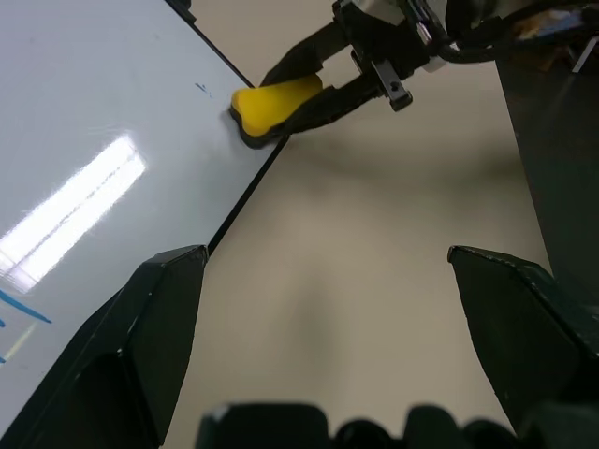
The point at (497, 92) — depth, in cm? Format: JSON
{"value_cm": 39.7}
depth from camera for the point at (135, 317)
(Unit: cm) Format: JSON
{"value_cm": 6.3}
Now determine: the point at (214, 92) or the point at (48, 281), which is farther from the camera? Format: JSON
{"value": "point at (214, 92)"}
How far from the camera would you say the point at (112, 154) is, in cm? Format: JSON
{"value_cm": 18.4}
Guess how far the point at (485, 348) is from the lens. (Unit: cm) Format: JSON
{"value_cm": 8.4}
